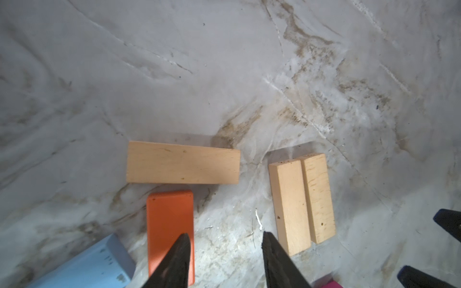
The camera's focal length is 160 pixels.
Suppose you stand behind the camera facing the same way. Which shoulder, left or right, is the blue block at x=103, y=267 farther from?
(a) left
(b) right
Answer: b
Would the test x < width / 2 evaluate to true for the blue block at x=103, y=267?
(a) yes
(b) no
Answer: a
